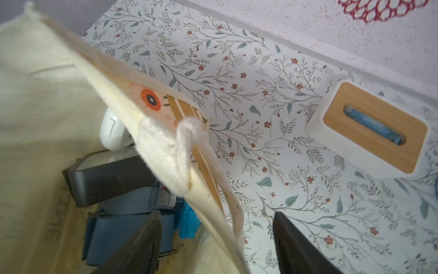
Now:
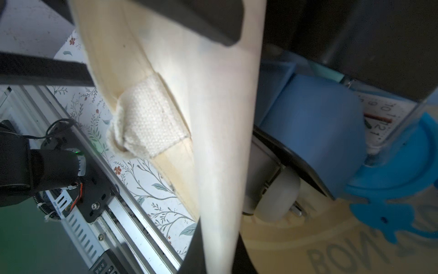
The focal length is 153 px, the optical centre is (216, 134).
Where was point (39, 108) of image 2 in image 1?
out of view
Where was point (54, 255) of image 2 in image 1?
out of view
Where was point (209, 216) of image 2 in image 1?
moved
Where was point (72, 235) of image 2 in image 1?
out of view
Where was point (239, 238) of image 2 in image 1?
moved
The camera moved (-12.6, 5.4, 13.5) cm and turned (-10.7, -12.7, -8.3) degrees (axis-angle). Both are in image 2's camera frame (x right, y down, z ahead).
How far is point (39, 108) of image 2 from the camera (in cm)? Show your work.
Match in image 1: out of view, so can't triangulate
Depth ≈ 34.9 cm
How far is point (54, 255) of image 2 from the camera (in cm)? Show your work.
Match in image 1: out of view, so can't triangulate
Depth ≈ 28.6 cm
